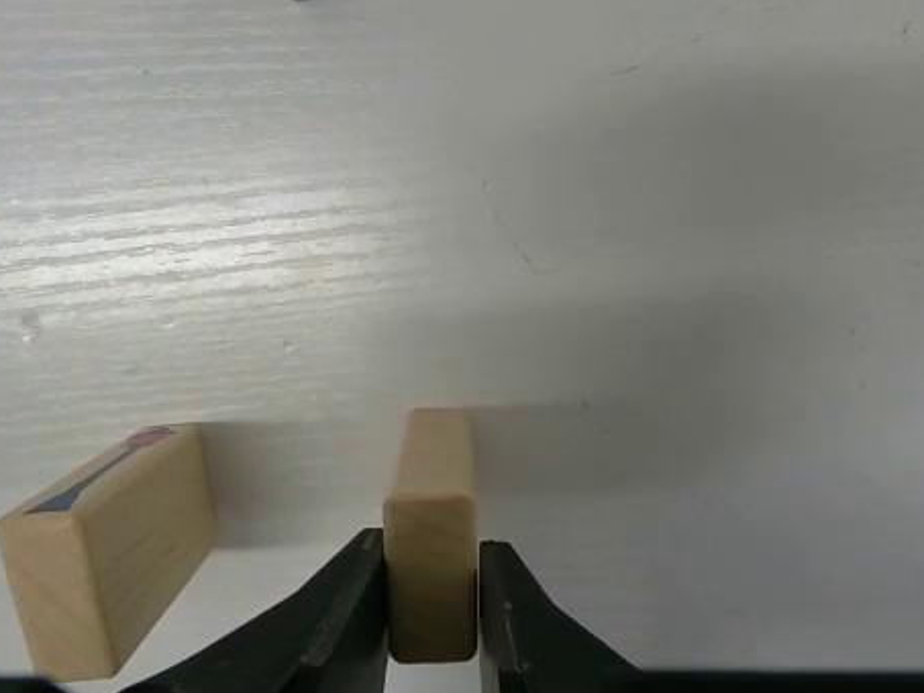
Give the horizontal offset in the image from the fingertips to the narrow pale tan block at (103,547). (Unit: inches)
Approximately 2.1 inches left.
